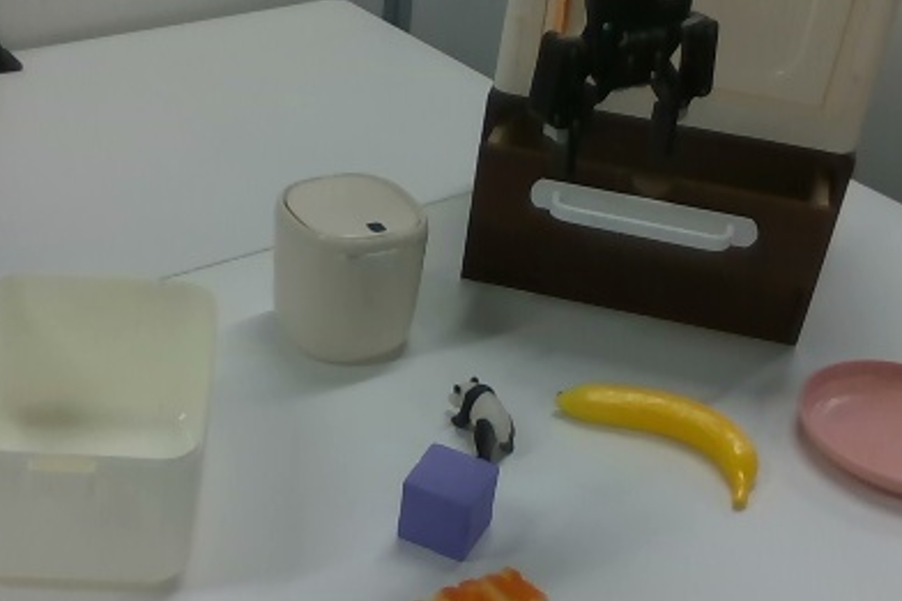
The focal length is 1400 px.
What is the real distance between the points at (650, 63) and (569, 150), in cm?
8.5
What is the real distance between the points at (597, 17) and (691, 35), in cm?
9.2
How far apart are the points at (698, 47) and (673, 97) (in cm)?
4.0
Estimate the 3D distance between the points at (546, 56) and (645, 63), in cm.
7.8
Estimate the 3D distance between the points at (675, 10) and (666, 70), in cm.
6.0
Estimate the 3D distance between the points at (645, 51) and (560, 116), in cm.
7.9
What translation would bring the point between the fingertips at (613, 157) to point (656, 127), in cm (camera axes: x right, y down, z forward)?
3.6, -2.5, 1.4
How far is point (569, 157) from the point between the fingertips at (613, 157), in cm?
5.3
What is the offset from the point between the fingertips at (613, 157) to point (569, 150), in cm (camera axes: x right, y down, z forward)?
-3.8, 0.0, -3.8
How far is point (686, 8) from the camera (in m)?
0.974
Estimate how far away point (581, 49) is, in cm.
98.5
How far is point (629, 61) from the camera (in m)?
0.992
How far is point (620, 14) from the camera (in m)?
0.966
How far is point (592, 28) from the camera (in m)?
0.985
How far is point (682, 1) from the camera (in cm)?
96.5
